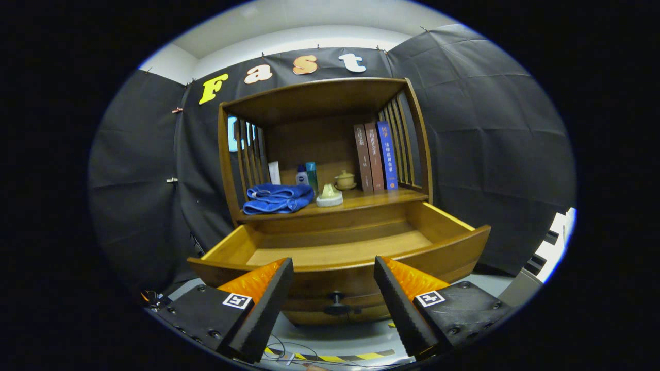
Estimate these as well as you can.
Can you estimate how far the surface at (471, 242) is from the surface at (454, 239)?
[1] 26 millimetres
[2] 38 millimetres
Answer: [2] 38 millimetres
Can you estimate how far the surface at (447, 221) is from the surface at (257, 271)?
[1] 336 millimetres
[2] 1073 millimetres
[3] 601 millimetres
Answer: [1] 336 millimetres
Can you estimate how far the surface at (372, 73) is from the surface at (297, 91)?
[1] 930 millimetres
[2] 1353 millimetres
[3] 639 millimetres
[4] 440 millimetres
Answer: [1] 930 millimetres
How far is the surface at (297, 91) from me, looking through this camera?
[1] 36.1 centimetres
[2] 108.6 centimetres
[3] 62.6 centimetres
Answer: [1] 36.1 centimetres
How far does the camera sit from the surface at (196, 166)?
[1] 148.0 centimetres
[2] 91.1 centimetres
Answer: [2] 91.1 centimetres
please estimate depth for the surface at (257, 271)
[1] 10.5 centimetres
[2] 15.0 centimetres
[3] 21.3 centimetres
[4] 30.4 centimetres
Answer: [1] 10.5 centimetres
